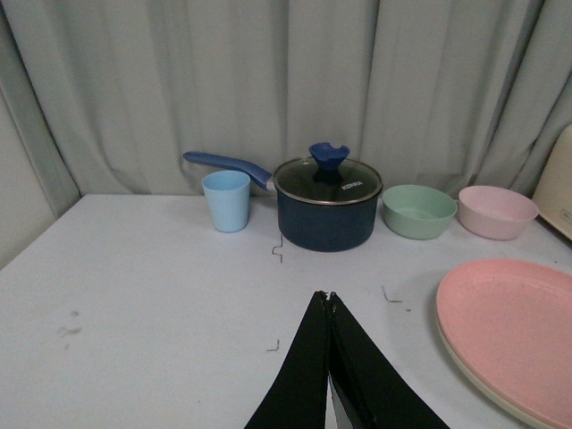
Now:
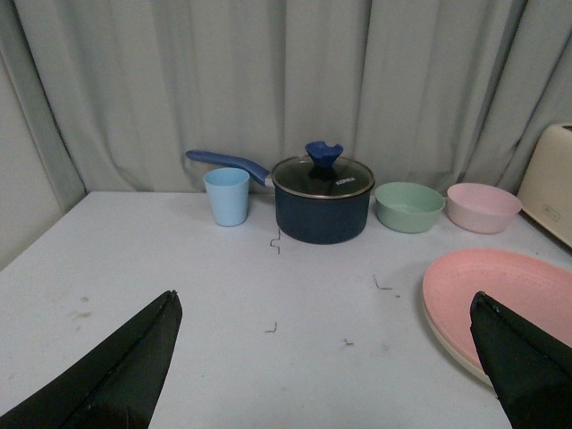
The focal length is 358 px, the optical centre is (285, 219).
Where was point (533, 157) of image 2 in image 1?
[550, 159]
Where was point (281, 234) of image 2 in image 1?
[283, 241]
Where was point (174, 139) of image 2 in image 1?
[171, 141]
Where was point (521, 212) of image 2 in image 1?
[538, 217]
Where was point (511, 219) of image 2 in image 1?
[527, 225]
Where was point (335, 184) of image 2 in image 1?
[341, 189]
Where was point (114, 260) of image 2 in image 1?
[107, 269]
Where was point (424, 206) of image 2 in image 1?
[435, 211]
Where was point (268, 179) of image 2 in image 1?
[270, 182]
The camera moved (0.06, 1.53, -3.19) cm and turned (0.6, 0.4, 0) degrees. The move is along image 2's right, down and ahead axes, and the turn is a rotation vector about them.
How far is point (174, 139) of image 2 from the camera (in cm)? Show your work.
Match in image 1: (171, 141)
Lens distortion: small
Corrected for the turn = (171, 141) rotated by (-0.6, -0.4, 0) degrees = (168, 145)
Disparity in x = 168 - 174 = -6 px, too small to triangulate
Depth ≈ 63.6 cm
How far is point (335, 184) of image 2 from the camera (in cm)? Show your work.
Match in image 1: (341, 189)
Lens distortion: small
Corrected for the turn = (341, 189) rotated by (-0.6, -0.4, 0) degrees = (338, 193)
Disparity in y = 193 - 184 = 9 px, too small to triangulate
Depth ≈ 55.0 cm
